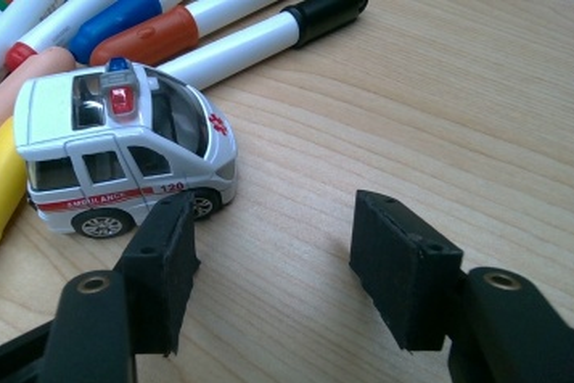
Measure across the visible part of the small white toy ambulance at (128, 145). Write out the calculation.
True size ≈ 5.8 cm
Edge pixels: (27, 167), (228, 125)
Apparent size = sqrt((228 - 27)^2 + (167 - 125)^2) = 205 px
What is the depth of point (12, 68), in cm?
14.1
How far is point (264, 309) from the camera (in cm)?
10.1
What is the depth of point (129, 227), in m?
0.11
